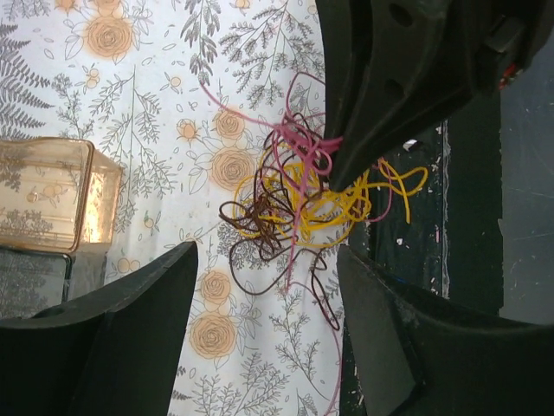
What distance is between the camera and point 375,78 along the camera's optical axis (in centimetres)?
12.1

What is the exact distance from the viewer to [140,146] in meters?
0.306

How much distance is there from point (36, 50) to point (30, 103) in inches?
2.00

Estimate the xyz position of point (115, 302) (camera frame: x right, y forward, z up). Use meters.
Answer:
(-0.037, 0.081, -0.022)

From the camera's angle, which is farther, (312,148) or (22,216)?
(22,216)

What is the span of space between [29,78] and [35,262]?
168mm

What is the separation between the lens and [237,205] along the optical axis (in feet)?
0.998

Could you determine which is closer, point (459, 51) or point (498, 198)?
point (459, 51)

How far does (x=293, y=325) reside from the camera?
0.971ft

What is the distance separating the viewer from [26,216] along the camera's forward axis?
296mm

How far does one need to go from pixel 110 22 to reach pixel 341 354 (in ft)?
1.216

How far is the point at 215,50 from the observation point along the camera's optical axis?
31.7 centimetres

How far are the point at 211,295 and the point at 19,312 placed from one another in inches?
6.52

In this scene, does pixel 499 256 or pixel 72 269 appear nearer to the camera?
pixel 72 269

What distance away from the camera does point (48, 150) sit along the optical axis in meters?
0.268

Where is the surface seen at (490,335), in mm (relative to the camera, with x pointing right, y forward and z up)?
(31, 47, -17)

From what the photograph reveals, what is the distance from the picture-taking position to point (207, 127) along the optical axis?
0.310 metres
